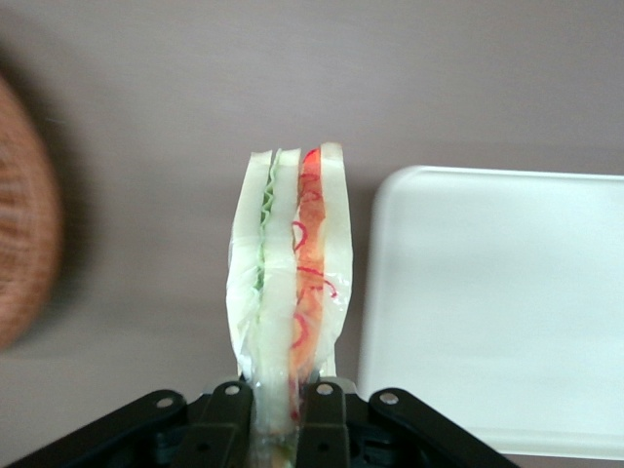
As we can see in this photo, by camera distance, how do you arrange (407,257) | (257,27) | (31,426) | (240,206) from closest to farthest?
(240,206) < (257,27) < (407,257) < (31,426)

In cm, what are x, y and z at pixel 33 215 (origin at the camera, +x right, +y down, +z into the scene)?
(-19.5, -1.6, 26.1)

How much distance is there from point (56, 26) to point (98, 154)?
0.303 feet

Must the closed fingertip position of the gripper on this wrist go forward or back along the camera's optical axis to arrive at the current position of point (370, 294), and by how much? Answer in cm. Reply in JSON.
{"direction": "forward", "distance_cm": 16.4}

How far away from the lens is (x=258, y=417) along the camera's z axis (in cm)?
11.3

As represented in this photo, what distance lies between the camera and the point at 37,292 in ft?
0.911

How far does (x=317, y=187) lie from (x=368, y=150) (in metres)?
0.160

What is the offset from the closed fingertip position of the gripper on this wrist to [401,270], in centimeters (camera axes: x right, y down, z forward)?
(8.5, -2.6, 15.5)

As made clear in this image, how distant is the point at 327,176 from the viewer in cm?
15.0

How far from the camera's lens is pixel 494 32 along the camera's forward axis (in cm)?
26.9

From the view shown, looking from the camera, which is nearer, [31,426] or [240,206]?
[240,206]

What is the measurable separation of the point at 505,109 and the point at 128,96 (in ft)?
0.939

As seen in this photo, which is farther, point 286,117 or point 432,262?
point 432,262

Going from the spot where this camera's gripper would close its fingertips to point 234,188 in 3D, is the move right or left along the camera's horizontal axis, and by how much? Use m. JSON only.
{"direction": "left", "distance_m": 0.052}

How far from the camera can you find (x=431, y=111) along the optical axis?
0.285 meters

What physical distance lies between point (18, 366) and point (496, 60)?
490mm

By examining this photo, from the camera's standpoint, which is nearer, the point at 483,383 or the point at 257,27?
the point at 257,27

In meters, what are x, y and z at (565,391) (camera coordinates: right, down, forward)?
(0.231, 0.140, 0.346)

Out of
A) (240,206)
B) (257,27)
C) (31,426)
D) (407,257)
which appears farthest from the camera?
(31,426)

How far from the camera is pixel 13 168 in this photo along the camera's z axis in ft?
0.960

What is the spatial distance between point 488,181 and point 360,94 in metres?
0.122

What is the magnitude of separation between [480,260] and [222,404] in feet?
0.867

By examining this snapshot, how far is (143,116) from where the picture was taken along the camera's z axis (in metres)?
0.290

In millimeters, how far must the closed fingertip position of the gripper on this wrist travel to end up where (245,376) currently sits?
39

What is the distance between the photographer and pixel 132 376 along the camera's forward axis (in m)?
0.357

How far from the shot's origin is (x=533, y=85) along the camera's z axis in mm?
278

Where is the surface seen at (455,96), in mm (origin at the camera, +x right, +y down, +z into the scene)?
(105, -107, 281)
